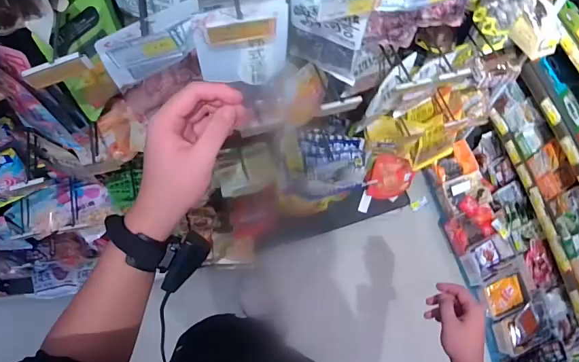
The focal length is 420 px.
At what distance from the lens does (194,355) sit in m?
0.698

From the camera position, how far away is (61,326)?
1.227 ft

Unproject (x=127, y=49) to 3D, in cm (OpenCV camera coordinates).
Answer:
(-19.6, -15.1, 45.5)

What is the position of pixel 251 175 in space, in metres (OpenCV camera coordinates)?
(-0.098, -0.013, 1.086)

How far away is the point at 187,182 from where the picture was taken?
38.9cm

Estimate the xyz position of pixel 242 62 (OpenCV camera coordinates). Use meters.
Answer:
(-0.066, -0.165, 0.565)

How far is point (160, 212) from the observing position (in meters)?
0.395

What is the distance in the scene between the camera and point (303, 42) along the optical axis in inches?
27.71

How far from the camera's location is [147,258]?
39.6 centimetres

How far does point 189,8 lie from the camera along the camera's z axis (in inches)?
20.61

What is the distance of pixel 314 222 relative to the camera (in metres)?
1.679

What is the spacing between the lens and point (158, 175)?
0.390 metres
